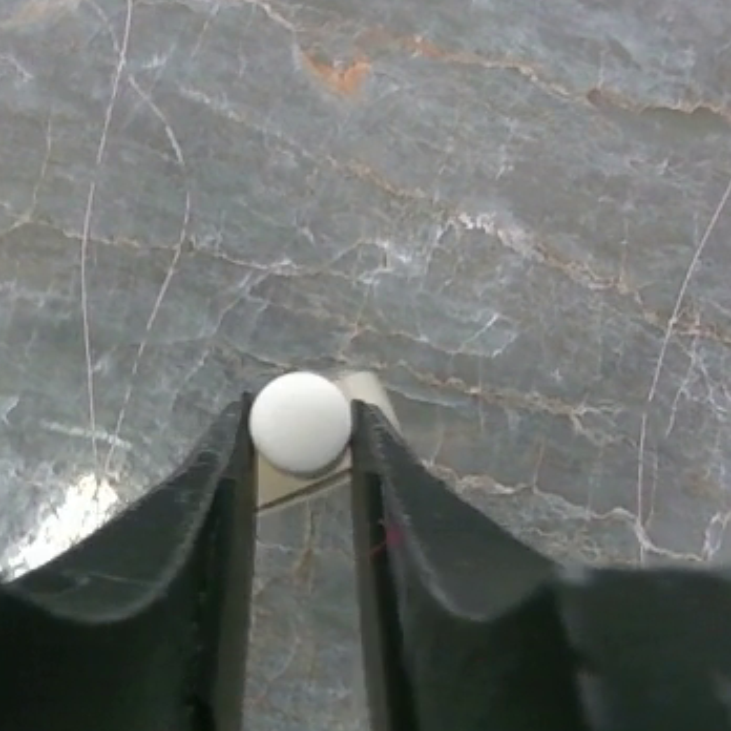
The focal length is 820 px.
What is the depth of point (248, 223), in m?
0.203
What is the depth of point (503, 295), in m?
0.205
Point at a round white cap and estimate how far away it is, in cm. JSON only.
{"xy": [303, 412], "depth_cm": 13.3}
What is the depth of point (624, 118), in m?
0.220
